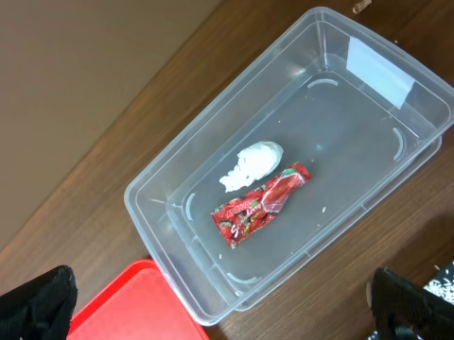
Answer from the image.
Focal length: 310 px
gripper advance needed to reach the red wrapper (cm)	26
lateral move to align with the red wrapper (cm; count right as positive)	+3
